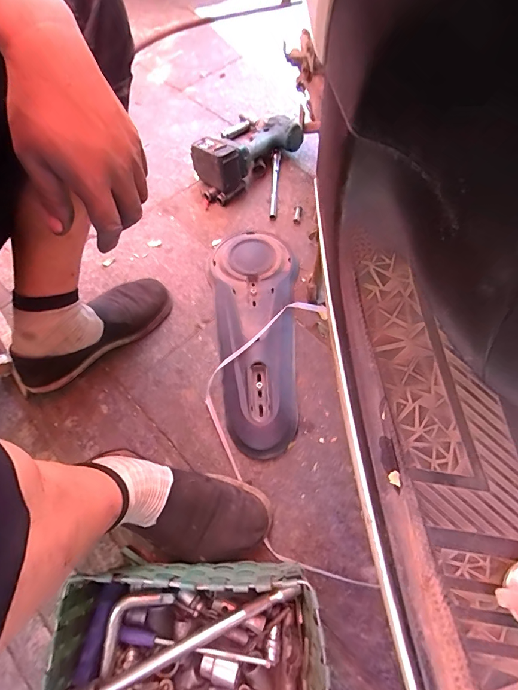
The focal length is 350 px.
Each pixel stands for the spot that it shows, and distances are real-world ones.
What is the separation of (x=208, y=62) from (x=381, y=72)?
3.636 ft

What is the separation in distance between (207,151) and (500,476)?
730mm

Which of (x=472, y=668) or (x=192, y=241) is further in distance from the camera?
(x=192, y=241)

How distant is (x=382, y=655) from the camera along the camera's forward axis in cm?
43.6

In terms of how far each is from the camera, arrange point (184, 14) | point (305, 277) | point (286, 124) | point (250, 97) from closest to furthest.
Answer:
point (305, 277) → point (286, 124) → point (250, 97) → point (184, 14)

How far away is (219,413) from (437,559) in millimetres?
381

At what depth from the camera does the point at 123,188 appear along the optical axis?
335 millimetres

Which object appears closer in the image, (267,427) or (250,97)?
(267,427)

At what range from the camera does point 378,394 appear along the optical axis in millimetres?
254

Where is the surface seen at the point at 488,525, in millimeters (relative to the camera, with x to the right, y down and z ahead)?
(151, 118, 232)

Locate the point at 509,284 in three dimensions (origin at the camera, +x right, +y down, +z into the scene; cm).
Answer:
(15.0, -3.6, 21.2)

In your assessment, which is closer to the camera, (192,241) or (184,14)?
(192,241)

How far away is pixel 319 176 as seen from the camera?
11.62 inches

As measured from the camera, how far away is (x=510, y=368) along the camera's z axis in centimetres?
24.6

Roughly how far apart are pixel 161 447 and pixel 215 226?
457 mm

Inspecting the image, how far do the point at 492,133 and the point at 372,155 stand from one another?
10.1 cm

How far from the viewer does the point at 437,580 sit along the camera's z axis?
0.22 metres

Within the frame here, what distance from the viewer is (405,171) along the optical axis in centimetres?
23.1

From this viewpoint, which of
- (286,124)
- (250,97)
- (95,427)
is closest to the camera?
(95,427)

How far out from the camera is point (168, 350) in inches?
24.20

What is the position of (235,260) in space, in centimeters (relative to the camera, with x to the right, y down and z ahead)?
(-4.4, -15.7, 66.0)

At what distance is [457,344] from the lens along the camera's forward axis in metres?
0.26

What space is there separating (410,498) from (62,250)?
475mm
